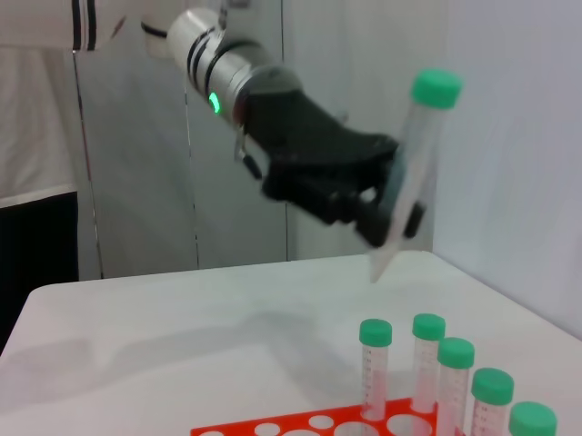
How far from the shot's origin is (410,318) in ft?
2.197

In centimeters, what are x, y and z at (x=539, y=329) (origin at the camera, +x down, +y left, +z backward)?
(12.7, -28.0, -64.1)

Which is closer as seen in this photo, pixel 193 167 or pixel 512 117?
pixel 512 117

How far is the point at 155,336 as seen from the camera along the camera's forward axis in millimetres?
621

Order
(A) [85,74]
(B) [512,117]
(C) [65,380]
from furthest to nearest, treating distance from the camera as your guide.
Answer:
(A) [85,74]
(B) [512,117]
(C) [65,380]

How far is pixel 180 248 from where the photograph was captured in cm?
179.2

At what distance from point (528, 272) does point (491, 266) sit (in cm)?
8.0

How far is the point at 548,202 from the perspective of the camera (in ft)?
2.168

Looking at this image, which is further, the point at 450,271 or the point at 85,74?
the point at 85,74

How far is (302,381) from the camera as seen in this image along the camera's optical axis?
53.3 cm

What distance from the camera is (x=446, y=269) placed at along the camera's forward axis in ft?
2.781

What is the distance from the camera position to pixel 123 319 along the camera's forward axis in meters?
0.666

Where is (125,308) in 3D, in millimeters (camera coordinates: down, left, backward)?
(112, 215, -696)

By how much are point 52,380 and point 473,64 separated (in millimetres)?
662

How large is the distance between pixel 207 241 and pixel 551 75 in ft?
4.311

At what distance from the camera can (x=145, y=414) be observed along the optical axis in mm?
480

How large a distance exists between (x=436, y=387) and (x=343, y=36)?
102.4cm

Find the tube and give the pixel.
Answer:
(416, 154)
